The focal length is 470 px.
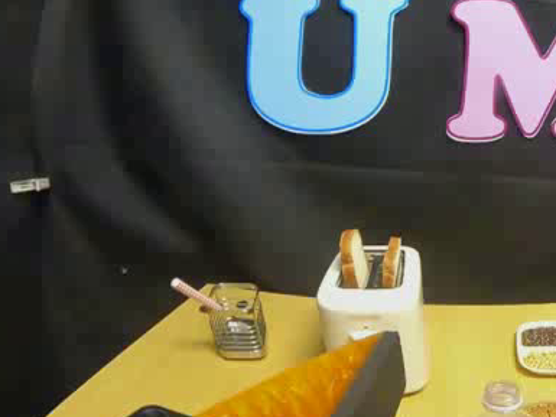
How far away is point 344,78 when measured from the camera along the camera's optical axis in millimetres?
816

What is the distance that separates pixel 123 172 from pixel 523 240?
819mm

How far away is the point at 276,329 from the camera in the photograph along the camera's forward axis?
75.9cm

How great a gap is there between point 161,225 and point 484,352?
661 mm

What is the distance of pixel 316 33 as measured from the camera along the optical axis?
81.2 centimetres

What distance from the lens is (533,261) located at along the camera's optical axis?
0.809 meters

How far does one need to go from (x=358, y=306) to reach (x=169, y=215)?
54.8cm

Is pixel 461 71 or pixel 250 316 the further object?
pixel 461 71

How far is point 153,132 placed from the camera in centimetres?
92.2

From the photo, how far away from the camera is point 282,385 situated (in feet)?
0.419

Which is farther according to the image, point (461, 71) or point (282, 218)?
point (282, 218)

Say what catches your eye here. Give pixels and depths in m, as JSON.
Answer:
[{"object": "white toaster", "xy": [373, 313], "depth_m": 0.504}, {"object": "straw", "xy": [195, 295], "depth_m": 0.644}, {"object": "small bottle", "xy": [501, 396], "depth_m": 0.283}]

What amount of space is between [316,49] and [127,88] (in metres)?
0.408

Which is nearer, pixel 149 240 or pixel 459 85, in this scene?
pixel 459 85

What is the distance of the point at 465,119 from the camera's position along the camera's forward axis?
779mm

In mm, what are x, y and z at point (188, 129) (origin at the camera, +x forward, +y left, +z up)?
(902, 182, 160)

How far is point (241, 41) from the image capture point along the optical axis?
33.34 inches

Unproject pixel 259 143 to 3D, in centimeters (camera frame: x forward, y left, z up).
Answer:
(87.6, 3.7, 13.2)
